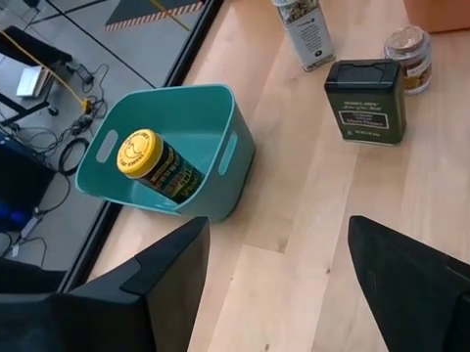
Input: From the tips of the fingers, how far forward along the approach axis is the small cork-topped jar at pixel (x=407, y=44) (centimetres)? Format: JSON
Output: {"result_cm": 20.8}
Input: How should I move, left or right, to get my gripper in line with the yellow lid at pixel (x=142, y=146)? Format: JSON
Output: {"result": "left"}
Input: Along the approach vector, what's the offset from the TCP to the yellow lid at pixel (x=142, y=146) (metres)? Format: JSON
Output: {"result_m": 0.194}
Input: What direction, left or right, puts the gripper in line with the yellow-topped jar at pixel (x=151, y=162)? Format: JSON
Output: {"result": "left"}
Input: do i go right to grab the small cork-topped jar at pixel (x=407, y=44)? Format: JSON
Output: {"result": true}
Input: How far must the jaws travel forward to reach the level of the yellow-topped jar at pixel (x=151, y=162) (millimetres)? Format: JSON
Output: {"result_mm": 186}
